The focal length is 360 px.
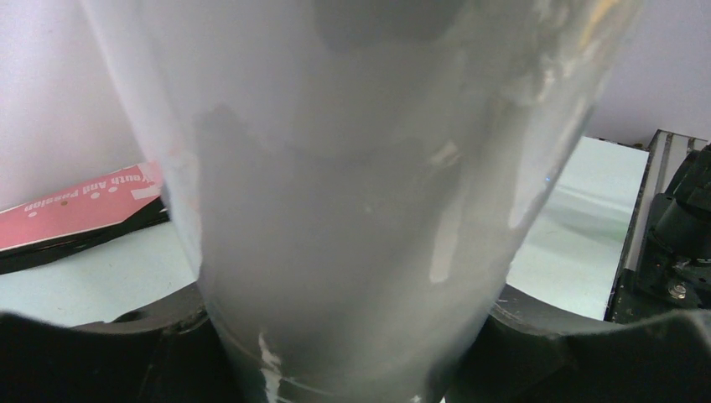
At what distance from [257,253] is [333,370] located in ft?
0.084

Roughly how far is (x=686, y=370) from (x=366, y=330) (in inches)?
1.61

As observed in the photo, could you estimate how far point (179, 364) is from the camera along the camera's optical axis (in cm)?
6.6

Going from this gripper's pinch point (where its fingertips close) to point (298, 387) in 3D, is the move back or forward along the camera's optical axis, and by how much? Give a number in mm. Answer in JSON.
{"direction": "back", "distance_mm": 81}

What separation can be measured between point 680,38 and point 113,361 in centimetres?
79.0

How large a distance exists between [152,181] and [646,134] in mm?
875

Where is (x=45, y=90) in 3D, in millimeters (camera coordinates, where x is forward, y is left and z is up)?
(516, 452, 162)

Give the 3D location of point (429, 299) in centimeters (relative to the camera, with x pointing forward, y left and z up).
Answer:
(6.4, -1.3, -1.7)

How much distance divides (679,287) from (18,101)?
0.860 meters

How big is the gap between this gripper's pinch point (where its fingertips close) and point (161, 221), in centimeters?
46.1

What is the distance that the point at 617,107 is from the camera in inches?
26.00

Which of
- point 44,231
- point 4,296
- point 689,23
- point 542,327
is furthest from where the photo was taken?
point 689,23

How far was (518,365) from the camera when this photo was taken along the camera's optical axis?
65mm

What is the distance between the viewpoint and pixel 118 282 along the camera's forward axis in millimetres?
437

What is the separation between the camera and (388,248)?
0.057 meters

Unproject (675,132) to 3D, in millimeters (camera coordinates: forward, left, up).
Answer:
(637, -566, 125)

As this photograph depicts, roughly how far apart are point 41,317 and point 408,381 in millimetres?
503

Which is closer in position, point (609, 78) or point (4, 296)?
point (4, 296)

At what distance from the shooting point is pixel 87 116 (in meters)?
0.568

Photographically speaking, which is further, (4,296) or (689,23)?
(689,23)

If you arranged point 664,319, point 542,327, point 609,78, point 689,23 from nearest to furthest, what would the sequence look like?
point 664,319 < point 542,327 < point 689,23 < point 609,78

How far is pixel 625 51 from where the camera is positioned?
1.982 feet

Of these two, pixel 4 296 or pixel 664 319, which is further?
pixel 4 296

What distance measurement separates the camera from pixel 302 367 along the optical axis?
0.215 feet

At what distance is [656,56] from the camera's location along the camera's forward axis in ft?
1.925

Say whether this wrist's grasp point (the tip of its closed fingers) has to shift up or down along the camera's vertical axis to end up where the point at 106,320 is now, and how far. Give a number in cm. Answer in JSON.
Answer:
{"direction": "down", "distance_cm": 11.3}

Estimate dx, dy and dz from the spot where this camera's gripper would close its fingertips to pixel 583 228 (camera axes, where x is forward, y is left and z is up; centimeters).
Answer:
(32.4, -30.0, -1.7)
